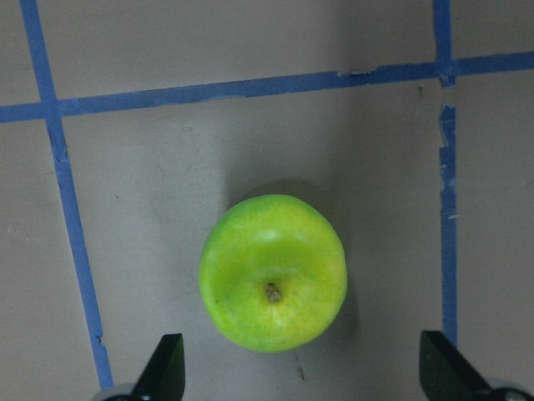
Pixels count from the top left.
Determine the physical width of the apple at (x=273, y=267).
0.075m

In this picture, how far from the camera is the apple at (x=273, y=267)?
0.188m

